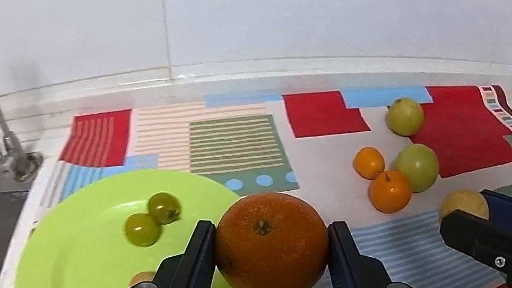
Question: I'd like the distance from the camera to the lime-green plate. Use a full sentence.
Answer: Measured from the camera, the lime-green plate is 234 millimetres away.

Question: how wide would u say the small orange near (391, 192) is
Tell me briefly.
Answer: In reality, the small orange near (391, 192) is 41 millimetres wide.

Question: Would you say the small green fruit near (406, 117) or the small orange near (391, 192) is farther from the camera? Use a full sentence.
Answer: As for the small green fruit near (406, 117) and the small orange near (391, 192), the farther away is the small green fruit.

